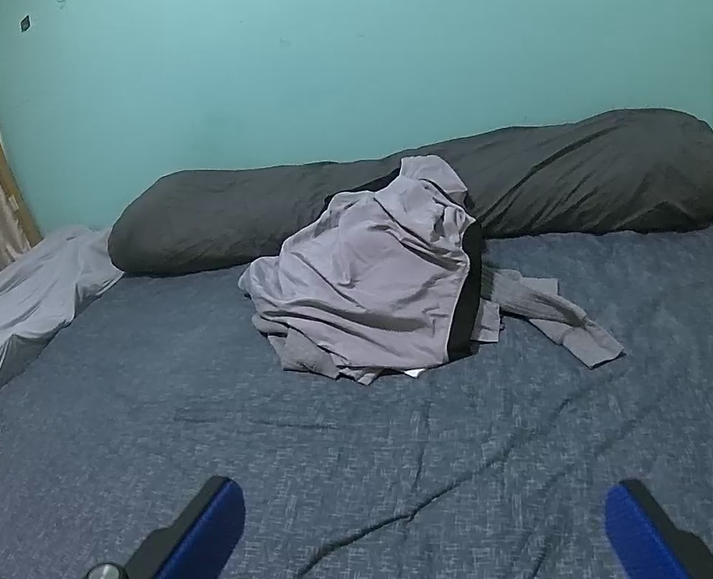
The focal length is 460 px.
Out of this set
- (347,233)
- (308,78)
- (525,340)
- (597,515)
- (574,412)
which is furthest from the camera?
(308,78)

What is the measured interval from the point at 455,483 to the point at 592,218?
703 mm

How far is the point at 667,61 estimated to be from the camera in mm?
909

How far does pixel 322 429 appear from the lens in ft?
1.991

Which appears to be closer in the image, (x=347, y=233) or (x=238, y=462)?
(x=238, y=462)

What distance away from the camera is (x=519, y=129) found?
3.459ft

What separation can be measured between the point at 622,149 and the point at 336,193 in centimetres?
68.3

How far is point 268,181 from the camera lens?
1207 mm

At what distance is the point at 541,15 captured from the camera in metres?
0.965

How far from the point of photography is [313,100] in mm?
1220

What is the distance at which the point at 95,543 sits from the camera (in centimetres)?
46.6

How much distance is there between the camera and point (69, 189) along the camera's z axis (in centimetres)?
155.0

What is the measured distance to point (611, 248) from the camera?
822 mm

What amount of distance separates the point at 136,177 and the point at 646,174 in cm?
154.6

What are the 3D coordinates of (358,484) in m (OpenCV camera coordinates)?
(-0.002, 0.230, 0.504)

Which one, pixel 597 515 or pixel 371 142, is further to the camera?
pixel 371 142

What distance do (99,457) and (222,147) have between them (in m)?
1.006

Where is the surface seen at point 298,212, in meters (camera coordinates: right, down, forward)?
(-0.146, -0.192, 1.113)

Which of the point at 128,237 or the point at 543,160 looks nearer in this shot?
the point at 543,160

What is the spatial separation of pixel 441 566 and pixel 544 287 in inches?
19.59

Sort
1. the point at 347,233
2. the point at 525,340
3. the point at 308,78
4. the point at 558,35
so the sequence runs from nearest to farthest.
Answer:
1. the point at 525,340
2. the point at 347,233
3. the point at 558,35
4. the point at 308,78

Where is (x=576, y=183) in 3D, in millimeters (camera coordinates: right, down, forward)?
(466, -246, 887)

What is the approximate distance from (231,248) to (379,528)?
2.833ft
